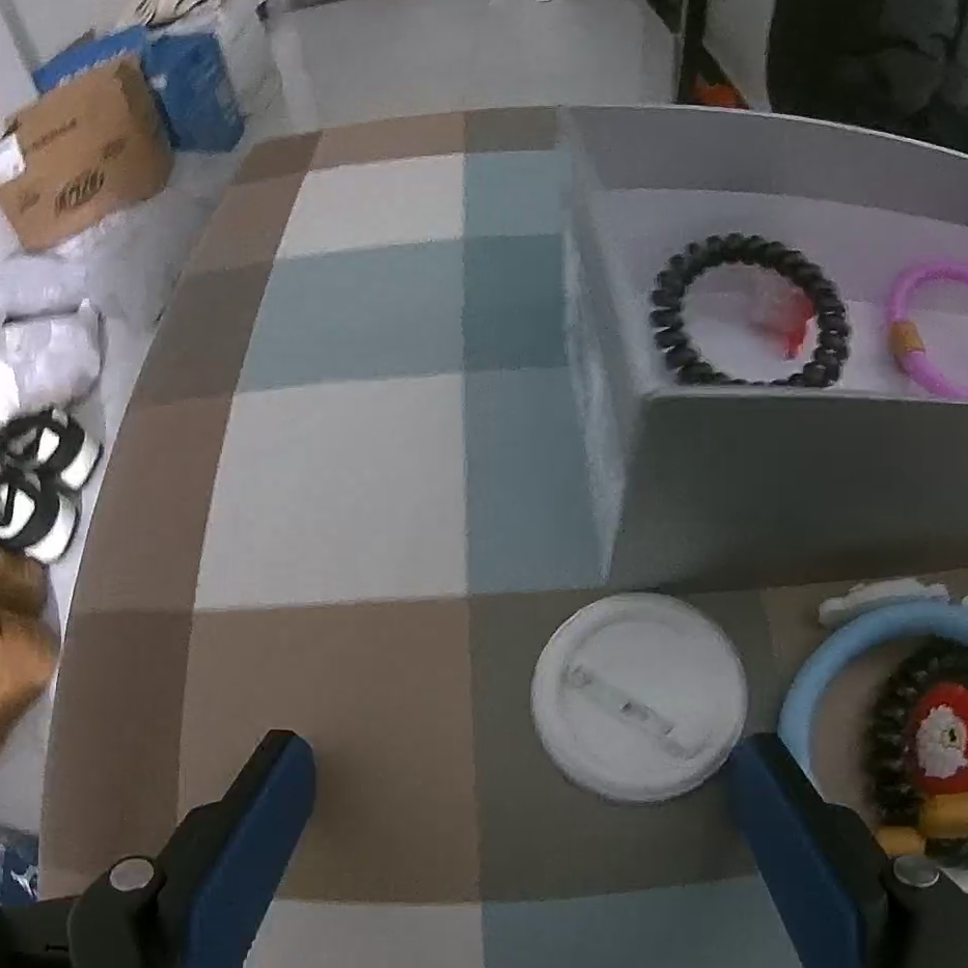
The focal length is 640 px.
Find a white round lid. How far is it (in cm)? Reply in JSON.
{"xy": [638, 685], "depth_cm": 12.4}
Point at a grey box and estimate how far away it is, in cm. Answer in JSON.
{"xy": [869, 474], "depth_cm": 9.6}
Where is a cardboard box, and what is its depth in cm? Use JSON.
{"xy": [85, 150], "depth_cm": 61.1}
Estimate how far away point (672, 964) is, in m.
0.102
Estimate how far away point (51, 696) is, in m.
0.552
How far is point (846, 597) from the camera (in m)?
0.128
